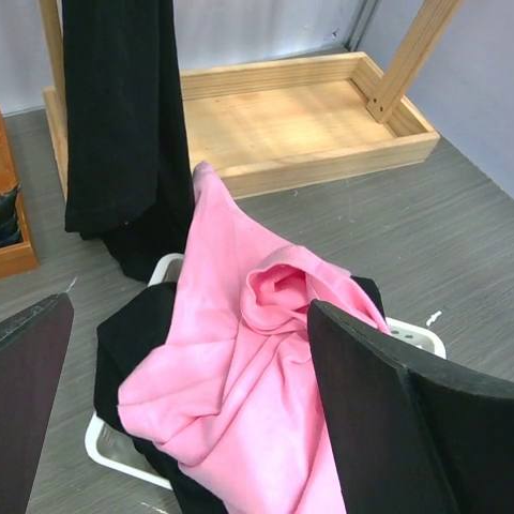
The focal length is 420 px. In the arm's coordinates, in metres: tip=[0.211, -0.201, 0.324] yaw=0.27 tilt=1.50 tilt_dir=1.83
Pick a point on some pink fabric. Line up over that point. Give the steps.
Pink fabric: at (224, 398)
Spot straight below the gripper: (169, 408)
Error right in the picture ≈ 0.034 m
Error up in the picture ≈ 0.007 m
Picture right, in the arm's axes = (cos(yaw), sin(yaw)) = (cos(0.27), sin(0.27)) = (0.964, 0.267)
Picture up, in the arm's axes = (-sin(yaw), cos(yaw)) = (-0.267, 0.964)
Move = error right × picture right + error up × picture up = 0.034 × (0.964, 0.267) + 0.007 × (-0.267, 0.964) = (0.031, 0.016) m
New position = tip + move = (0.211, -0.201) + (0.031, 0.016) = (0.242, -0.185) m
Distance to move = √(0.031² + 0.016²) = 0.035 m
Lined up before moving (within 0.02 m)? 0.035 ≥ 0.02, so no
